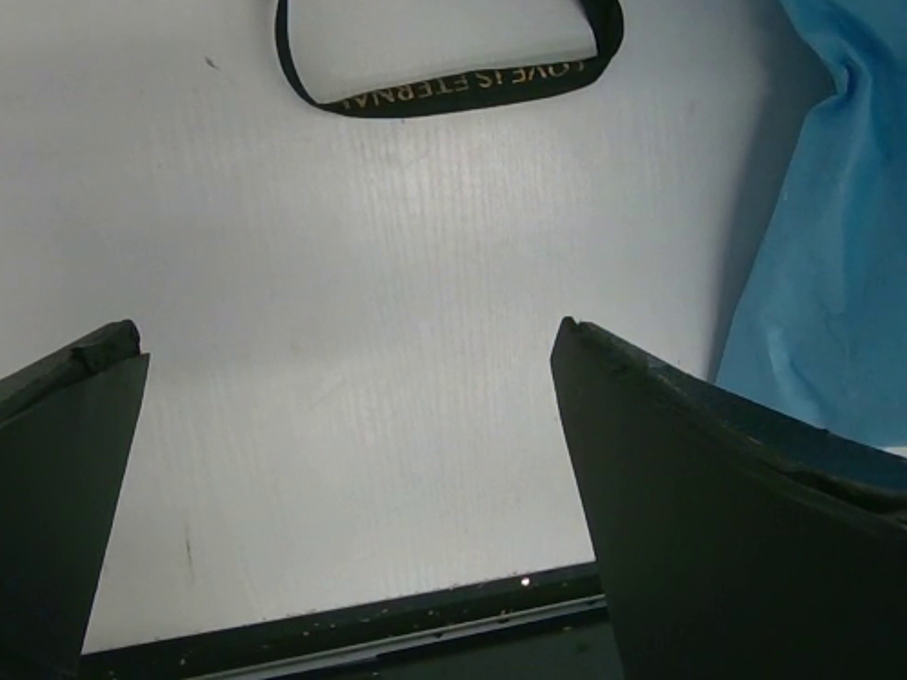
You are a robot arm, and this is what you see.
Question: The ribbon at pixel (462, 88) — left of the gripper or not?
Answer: no

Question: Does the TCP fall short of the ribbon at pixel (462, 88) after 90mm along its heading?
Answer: yes

